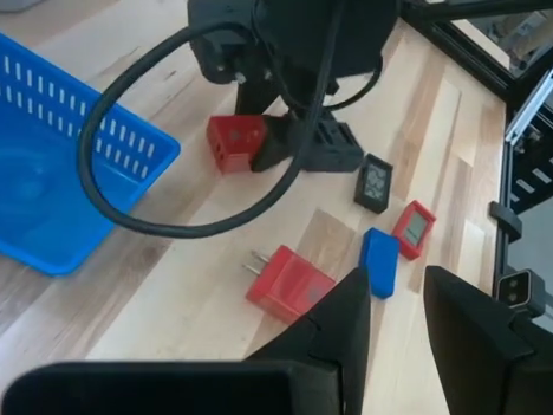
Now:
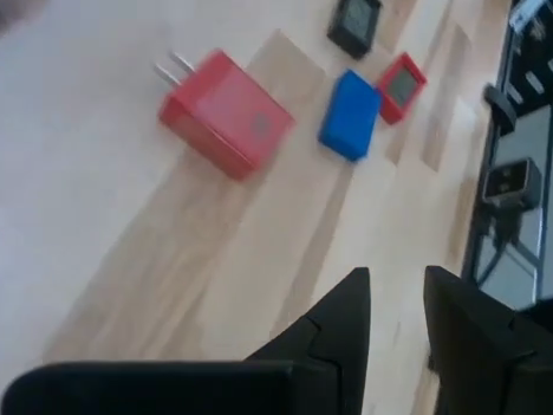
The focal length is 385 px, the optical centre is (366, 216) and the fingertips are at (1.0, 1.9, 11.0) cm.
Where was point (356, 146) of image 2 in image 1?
[384, 289]
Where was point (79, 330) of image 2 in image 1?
out of view
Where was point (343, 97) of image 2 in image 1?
[370, 252]
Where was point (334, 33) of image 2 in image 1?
[359, 199]
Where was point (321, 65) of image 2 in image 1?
[351, 226]
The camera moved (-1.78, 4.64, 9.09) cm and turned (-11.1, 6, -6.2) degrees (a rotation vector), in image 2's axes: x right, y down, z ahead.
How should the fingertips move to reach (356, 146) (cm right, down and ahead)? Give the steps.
In image 1: (384, 289)
Lens distortion: small
With the camera's turn undone = (384, 289) rotated by (11.1, -6, 6.2) degrees = (340, 213)
Shift in y = 213 − 146 = 67 px
Pixels from centre = 213 − 216 = -3 px
Depth = (focal length × move down − pixels from centre × move ahead) ÷ shift = (385 × 4.64 − (-3) × 9.09) ÷ 67 = (1786.4 − (-27.27)) ÷ 67 = 1813.67 ÷ 67 = 27.1 cm
Right of the camera = (x − centre x) × depth ÷ focal length = (356 − 366) × 27.1 ÷ 385 = -0.7 cm
Down from the camera = (y − centre y) × depth ÷ focal length = (146 − 216) × 27.1 ÷ 385 = -4.9 cm
Offset = (right, down, depth) − fingertips = (-0.7, -4.9, 27.1) − (1.0, 1.9, 11.0) = (-1.7, -6.8, 16.1) cm
Is that point where the fingertips would close? no
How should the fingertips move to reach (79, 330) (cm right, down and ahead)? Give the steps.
In image 1: out of view, so can't triangulate
Depth ≈ 16.4 cm
Right of the camera ≈ -12.4 cm
Down from the camera ≈ 4.9 cm
Offset = (right, down, depth) − fingertips = (-12.4, 4.9, 16.4) − (1.0, 1.9, 11.0) = (-13.4, 3.0, 5.4) cm
Is that point where the fingertips would close? no
